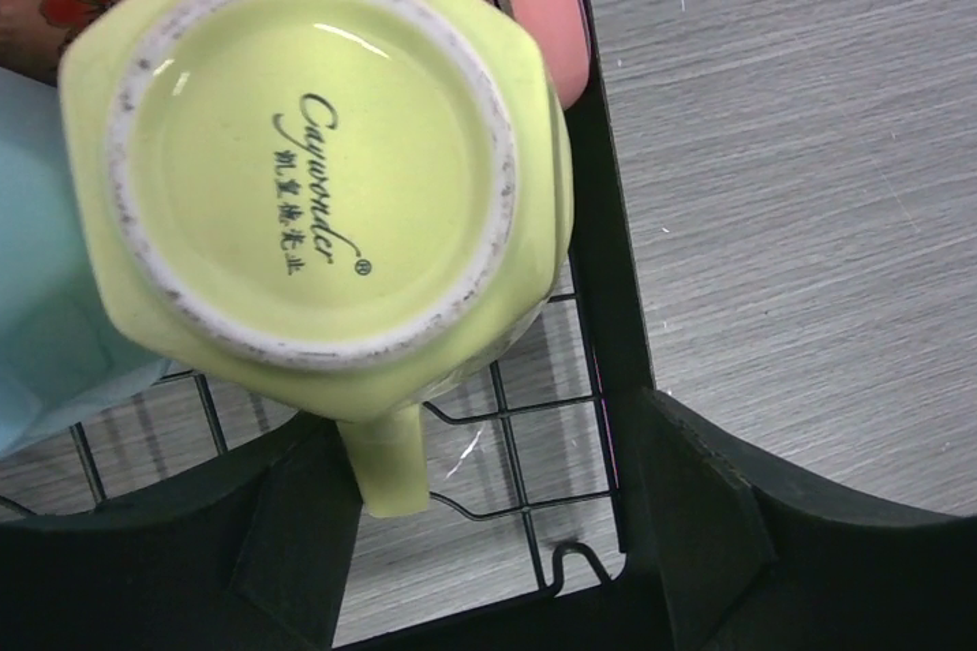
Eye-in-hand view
Q: To get the deeper yellow mug at (x=319, y=150) sliding toward the light blue mug at (x=38, y=365), which side of it do I hit, right or left, camera view? Format: JSON
A: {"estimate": "right"}
Q: If this image were a map with north pointing down, which of the light blue mug at (x=38, y=365) or the deeper yellow mug at (x=319, y=150) would lie further north? Format: JSON
A: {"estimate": "the light blue mug"}
Q: Would pushing the deeper yellow mug at (x=319, y=150) to the right, as seen from the camera, move it toward the light blue mug at (x=38, y=365)? Format: JSON
A: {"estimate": "no"}
